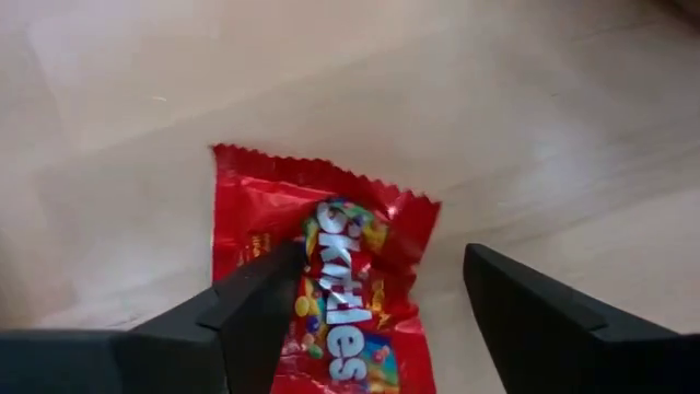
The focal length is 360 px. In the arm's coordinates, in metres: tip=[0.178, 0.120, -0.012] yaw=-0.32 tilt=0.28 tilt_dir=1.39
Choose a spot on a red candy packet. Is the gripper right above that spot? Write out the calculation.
Red candy packet: at (329, 275)
Spot straight below the gripper: (385, 261)
Error right in the image ≈ -0.015 m
Error up in the image ≈ -0.001 m
Image right, in the arm's axes = (cos(yaw), sin(yaw)) = (cos(-0.32), sin(-0.32)) = (0.949, -0.315)
Image up, in the arm's axes = (-sin(yaw), cos(yaw)) = (0.315, 0.949)
Move = error right × image right + error up × image up = -0.015 × (0.949, -0.315) + (-0.001) × (0.315, 0.949) = (-0.015, 0.004) m
Goal = tip + move = (0.178, 0.120) + (-0.015, 0.004) = (0.163, 0.124) m
Distance to move = √((-0.015)² + 0.004²) = 0.016 m
Lined up (within 0.02 m)? 0.016 < 0.02, so yes
